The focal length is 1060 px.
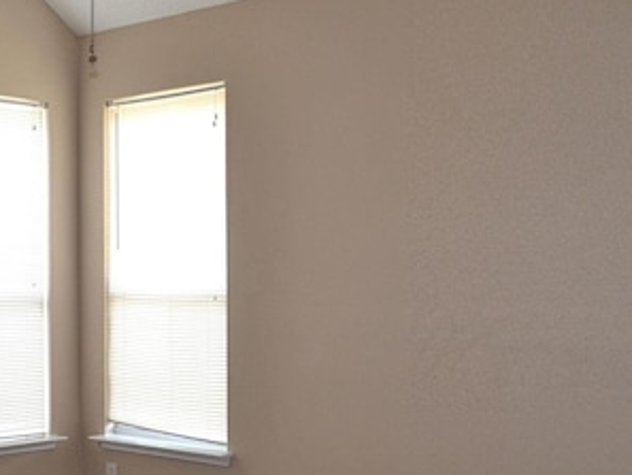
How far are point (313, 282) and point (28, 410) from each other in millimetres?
1720

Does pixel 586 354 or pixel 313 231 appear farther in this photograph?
pixel 313 231

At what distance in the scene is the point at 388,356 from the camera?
177 inches

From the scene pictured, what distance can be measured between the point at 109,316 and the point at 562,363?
2433 millimetres

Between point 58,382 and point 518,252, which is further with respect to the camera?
point 58,382

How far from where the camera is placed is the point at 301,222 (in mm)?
4795

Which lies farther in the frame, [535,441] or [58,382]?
[58,382]

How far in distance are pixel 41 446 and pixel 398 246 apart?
2.17 meters

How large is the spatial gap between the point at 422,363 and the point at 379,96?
1.13 metres

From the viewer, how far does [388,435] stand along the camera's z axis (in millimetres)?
4492

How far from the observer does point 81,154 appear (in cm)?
564

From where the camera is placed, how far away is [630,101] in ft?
13.0

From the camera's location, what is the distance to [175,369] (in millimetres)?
5218

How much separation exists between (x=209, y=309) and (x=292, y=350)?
1.73 ft

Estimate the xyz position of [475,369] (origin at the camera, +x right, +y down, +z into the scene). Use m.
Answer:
(0.62, 0.52, 4.27)

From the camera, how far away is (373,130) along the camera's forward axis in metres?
4.59

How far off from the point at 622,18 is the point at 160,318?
255 centimetres

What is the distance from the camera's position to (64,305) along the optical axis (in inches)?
218

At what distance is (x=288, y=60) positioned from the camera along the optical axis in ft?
15.9

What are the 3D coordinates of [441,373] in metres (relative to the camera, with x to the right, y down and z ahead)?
(0.50, 0.55, 4.35)

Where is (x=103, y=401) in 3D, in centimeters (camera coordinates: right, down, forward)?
(-112, 86, 551)
